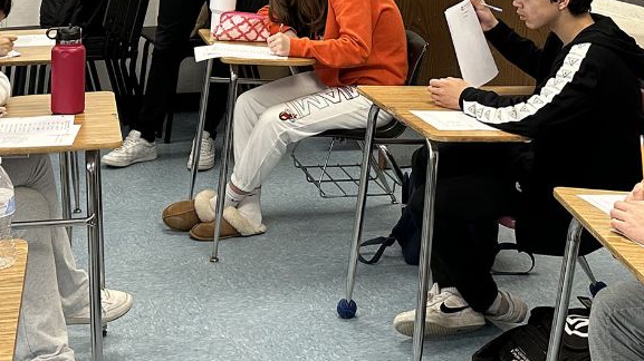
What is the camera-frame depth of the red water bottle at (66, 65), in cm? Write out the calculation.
Edge pixels: (68, 26), (68, 115)
True size across the view: about 22.6 cm
Size in pixels = 115 - 26 = 89 px
Focal length: about 1280 px
Depth = focal length * true size / size in pixels = 1280 * 22.6 / 89 = 325.0 cm
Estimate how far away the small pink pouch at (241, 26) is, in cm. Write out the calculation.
Edge pixels: (211, 29), (272, 33)
True size across the view: about 22.0 cm
Size in pixels = sqrt((272 - 211)^2 + (33 - 29)^2) = 61 px
Depth = focal length * true size / size in pixels = 1280 * 22.0 / 61 = 461.6 cm
